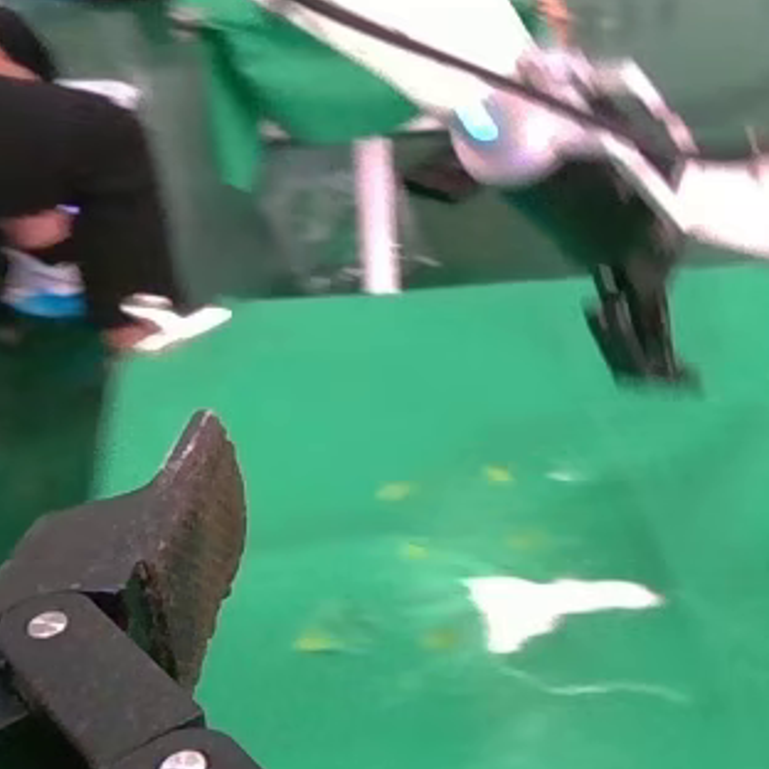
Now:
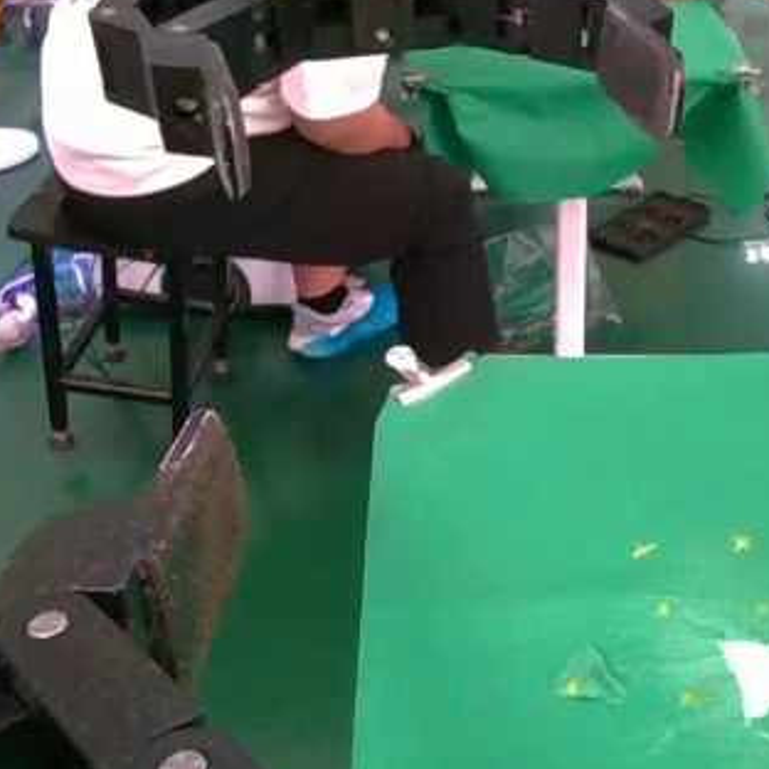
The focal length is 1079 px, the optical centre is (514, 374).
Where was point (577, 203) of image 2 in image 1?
[375, 142]
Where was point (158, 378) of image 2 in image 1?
out of view
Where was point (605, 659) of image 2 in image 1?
[350, 607]
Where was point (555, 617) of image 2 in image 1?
[297, 567]
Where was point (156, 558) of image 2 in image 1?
on the gripper
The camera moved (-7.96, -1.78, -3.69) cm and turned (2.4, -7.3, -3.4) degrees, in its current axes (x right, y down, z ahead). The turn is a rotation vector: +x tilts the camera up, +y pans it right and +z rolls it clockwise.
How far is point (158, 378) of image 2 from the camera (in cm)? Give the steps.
In image 1: out of view, so can't triangulate
Estimated depth ≈ 180.8 cm
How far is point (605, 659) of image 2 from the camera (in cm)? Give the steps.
In image 1: (350, 607)
Lens distortion: small
Without the rotation = (350, 607) rotated by (-2.4, 7.3, 3.4) degrees = (473, 646)
Shift in x = 473 − 605 = -132 px
Pixels from centre = 473 − 514 = -41 px
Depth = (focal length × move right − pixels from centre × move ahead) / shift = (1079 × (-7.96) − (-41) × (-3.69)) / (-132) = (-8588.84 − 151.29) / (-132) = -8740.13 / (-132) = 66.2 cm
